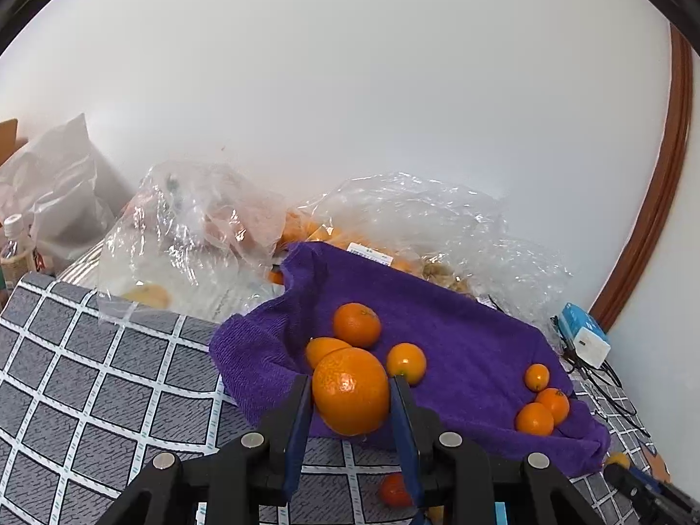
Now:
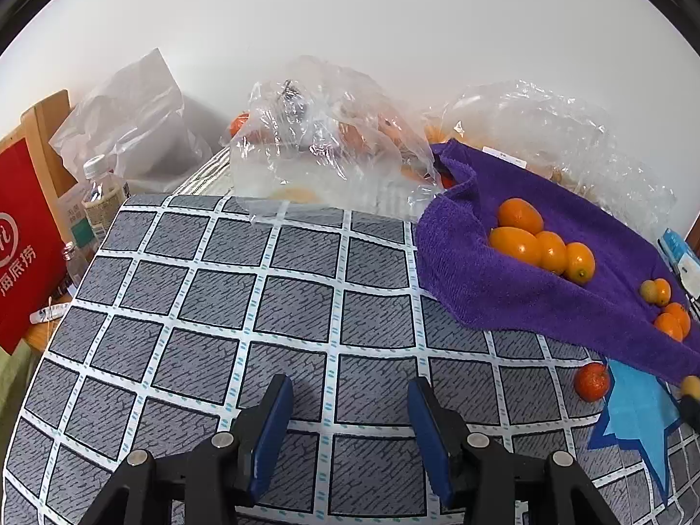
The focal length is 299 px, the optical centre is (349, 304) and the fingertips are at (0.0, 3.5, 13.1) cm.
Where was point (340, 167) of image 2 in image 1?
[192, 270]
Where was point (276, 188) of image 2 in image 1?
[133, 287]
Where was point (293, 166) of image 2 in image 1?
[151, 267]
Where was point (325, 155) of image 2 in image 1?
[179, 257]
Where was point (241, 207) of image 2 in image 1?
[99, 305]
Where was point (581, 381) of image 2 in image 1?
[388, 488]
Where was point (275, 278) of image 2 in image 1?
[111, 376]
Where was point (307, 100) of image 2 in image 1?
[181, 196]
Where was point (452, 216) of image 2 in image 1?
[240, 337]
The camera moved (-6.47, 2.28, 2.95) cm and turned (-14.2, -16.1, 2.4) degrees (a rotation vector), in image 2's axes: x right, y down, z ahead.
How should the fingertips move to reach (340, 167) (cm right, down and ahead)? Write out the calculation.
Same point in image 1: (192, 270)
Lens distortion: too large to triangulate
Estimated depth ≈ 22.4 cm
Right of the camera ≈ -0.7 cm
Down from the camera ≈ -11.1 cm
From the fingertips = (right, down, depth) - fingertips = (-0.7, -11.1, 22.4) - (0.0, 3.5, 13.1) = (-0.7, -14.6, 9.3) cm
Is that point where the fingertips would close? no
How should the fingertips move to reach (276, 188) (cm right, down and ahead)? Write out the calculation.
Same point in image 1: (133, 287)
Lens distortion: too large to triangulate
Estimated depth ≈ 19.9 cm
Right of the camera ≈ -5.3 cm
Down from the camera ≈ -8.4 cm
From the fingertips = (right, down, depth) - fingertips = (-5.3, -8.4, 19.9) - (0.0, 3.5, 13.1) = (-5.3, -11.9, 6.8) cm
Is that point where the fingertips would close? no
